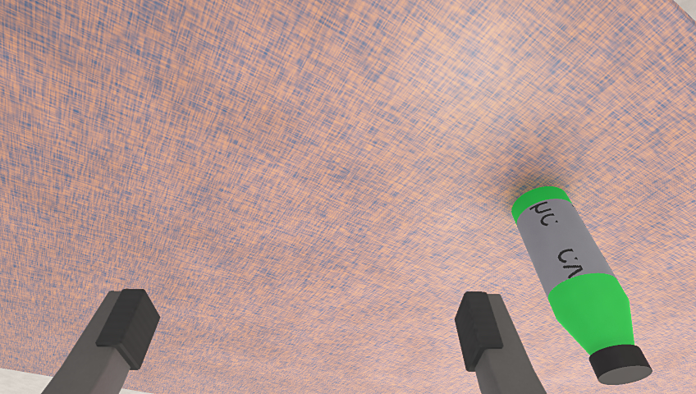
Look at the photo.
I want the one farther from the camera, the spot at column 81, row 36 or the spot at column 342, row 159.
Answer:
spot at column 342, row 159
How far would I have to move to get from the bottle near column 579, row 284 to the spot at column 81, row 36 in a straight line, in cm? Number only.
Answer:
35.5
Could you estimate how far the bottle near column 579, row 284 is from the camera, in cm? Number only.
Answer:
26.2
